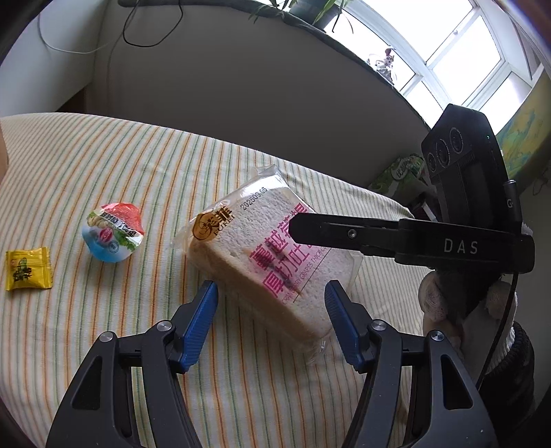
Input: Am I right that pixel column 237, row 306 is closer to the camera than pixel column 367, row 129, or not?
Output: Yes
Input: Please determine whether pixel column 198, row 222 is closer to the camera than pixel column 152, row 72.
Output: Yes
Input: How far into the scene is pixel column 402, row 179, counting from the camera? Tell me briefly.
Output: Looks like 27.5 inches.
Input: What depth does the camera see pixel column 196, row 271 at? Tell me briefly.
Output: 5.2 inches or so.
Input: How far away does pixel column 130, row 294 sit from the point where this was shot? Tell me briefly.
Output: Somewhere near 4.0 inches.
